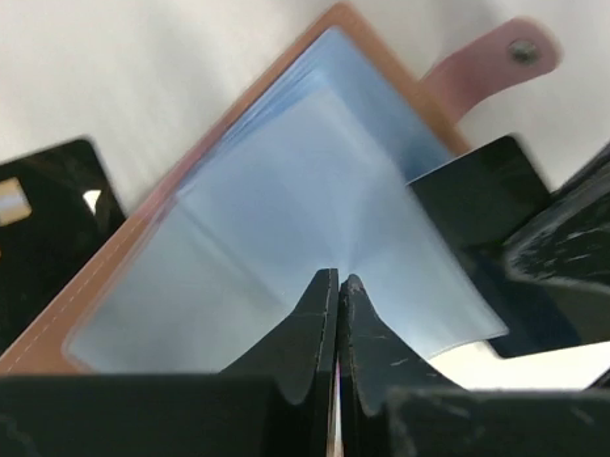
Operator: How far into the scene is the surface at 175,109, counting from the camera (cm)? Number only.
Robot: 16.1
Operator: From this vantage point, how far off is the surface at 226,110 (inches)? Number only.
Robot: 6.5
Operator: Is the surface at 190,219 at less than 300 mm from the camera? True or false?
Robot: True
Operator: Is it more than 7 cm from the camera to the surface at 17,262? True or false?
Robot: True
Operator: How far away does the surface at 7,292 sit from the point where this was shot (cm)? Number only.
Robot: 15.2
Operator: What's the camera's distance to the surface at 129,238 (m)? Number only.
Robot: 0.159
